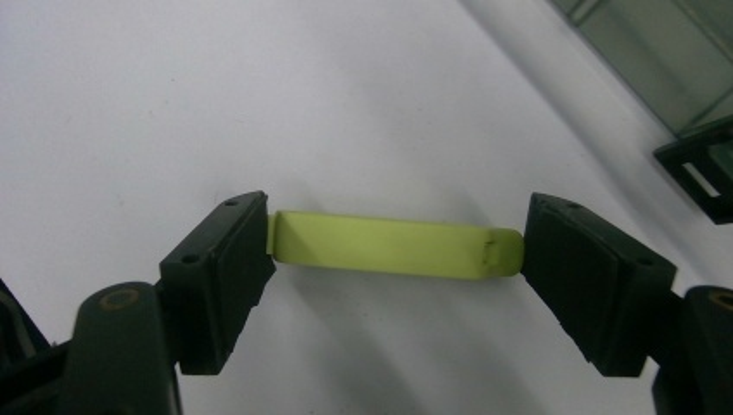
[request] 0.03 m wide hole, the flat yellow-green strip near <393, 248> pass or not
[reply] yes
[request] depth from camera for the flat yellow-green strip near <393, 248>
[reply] approximately 87 mm
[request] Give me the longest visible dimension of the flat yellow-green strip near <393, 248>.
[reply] approximately 62 mm
